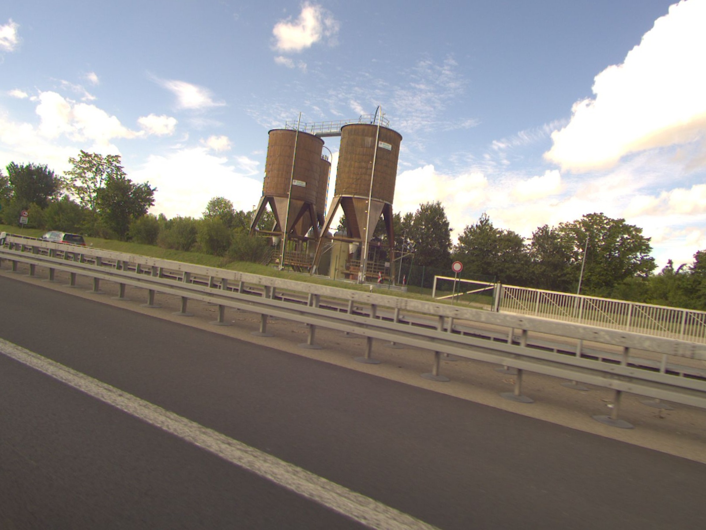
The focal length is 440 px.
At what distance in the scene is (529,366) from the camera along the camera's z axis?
5942mm

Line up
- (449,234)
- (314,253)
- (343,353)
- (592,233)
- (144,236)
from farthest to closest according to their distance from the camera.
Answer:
(449,234)
(314,253)
(144,236)
(592,233)
(343,353)

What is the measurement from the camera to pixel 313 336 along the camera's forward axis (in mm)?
10064

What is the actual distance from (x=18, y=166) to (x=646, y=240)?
7728cm

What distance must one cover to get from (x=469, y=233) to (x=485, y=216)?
123 inches

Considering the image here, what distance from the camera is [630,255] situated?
44.6 metres

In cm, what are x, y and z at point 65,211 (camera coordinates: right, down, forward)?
(-3507, -630, 5591)

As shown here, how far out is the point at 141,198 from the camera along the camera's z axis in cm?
4737

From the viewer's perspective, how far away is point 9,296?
34.1ft

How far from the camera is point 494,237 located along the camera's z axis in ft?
166

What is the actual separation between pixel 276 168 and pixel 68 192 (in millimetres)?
25054

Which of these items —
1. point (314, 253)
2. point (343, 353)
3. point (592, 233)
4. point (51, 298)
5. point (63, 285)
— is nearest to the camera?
point (343, 353)

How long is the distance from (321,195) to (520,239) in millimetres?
27217

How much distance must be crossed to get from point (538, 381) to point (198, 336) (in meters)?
6.45

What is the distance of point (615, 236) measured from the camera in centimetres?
4221

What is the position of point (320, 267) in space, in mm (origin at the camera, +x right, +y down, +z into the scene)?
(-3908, 341, 53906)

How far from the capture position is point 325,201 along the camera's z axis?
6230cm

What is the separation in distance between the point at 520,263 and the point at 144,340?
46807 millimetres

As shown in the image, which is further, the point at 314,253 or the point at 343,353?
the point at 314,253

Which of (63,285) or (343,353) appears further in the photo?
(63,285)

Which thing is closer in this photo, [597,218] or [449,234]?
[597,218]

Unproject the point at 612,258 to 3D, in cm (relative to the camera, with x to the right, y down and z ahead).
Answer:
(2708, -68, 4381)

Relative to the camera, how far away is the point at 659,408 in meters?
7.04
